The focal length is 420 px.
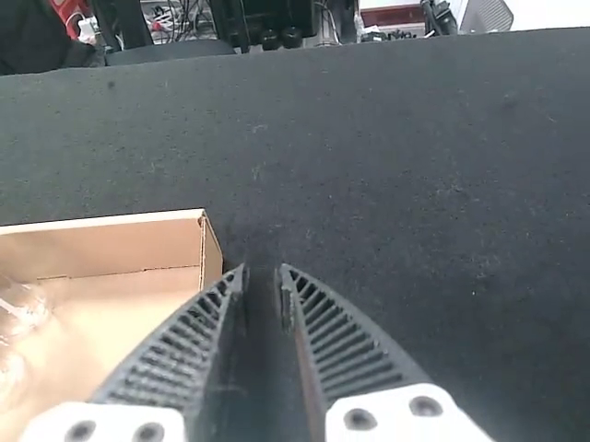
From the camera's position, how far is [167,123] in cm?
35.0

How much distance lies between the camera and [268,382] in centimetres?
20.2

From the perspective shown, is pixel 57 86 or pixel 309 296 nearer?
pixel 309 296

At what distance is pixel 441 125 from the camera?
0.32m

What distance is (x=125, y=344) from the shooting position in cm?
23.6

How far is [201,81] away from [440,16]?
4.445ft

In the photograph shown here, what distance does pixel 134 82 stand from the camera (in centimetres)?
38.8

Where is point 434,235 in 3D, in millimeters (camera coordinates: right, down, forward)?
(92, 12, 264)

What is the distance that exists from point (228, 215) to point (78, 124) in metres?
0.17

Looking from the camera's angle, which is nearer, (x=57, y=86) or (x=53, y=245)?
(x=53, y=245)

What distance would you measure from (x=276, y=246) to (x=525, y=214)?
6.30 inches

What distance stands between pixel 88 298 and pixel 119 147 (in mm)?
135

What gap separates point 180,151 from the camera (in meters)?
0.33

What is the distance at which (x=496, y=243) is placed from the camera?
0.26 metres

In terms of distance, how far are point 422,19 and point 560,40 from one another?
1363mm

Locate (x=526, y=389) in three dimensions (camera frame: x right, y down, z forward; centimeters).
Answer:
(11.8, 8.6, 20.8)

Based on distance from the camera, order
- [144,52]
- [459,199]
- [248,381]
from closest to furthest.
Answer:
[248,381] → [459,199] → [144,52]

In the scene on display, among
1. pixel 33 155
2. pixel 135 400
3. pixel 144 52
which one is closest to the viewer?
pixel 135 400

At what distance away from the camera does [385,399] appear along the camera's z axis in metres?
0.08

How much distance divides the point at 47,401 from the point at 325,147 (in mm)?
237

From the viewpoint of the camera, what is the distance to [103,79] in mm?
395

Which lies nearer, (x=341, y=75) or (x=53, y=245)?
(x=53, y=245)

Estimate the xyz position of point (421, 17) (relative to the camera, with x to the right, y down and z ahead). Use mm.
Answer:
(496, -746, 1576)
